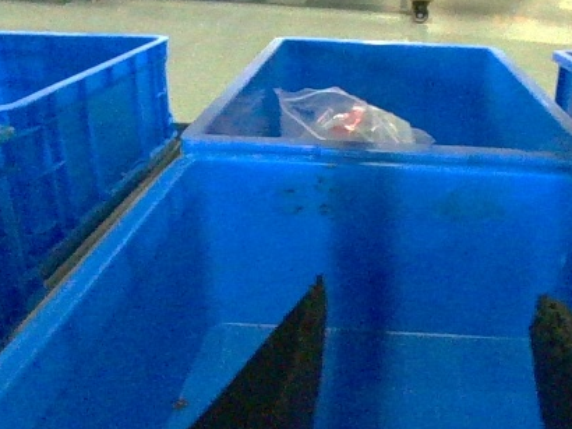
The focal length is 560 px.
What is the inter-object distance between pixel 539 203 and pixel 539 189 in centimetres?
1.2

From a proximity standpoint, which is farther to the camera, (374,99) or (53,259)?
(374,99)

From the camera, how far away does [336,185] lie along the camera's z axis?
0.429 meters

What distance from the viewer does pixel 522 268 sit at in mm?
437

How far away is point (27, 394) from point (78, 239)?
17.24 inches

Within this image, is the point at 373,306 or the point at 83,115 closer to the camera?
the point at 373,306

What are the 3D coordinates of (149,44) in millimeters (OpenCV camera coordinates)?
(-198, -251, 844)

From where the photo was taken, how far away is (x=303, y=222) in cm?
44.6

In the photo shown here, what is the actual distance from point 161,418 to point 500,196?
29.0 centimetres

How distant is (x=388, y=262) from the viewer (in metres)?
0.452

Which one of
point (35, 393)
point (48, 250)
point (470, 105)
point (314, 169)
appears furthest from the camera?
point (470, 105)

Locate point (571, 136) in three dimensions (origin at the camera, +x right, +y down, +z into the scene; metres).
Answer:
(0.253, -0.069, 0.468)

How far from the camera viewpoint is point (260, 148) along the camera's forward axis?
43.9cm

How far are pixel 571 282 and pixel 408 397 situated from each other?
153 mm

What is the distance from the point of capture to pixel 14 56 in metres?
0.940

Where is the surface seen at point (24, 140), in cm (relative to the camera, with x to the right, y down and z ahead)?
(-23.9, -6.9, 55.0)

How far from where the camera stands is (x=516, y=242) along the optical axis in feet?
1.408

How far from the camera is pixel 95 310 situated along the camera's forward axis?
0.965 ft

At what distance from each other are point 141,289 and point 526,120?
0.463 metres

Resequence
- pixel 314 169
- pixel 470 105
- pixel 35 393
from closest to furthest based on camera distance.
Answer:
pixel 35 393
pixel 314 169
pixel 470 105

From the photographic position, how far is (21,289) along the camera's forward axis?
529 millimetres

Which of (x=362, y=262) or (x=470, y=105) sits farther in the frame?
(x=470, y=105)

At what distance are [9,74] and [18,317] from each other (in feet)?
1.875
